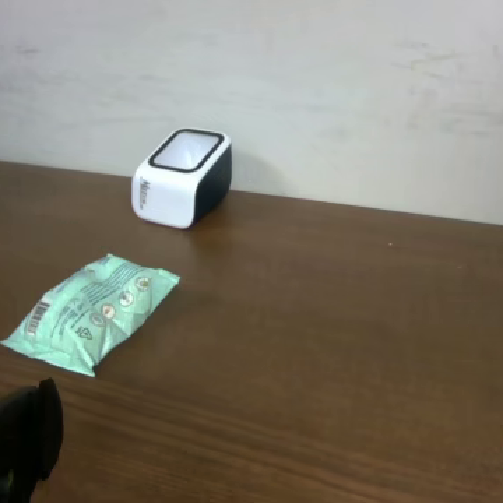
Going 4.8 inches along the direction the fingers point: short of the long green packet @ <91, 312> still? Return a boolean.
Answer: true
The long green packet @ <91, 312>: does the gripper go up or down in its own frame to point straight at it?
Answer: down
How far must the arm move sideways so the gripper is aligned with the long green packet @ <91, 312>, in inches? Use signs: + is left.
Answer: +5.4
